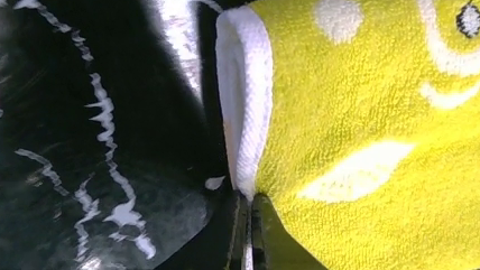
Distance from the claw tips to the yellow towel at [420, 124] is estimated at 6cm.
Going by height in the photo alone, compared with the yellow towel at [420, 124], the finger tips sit lower.
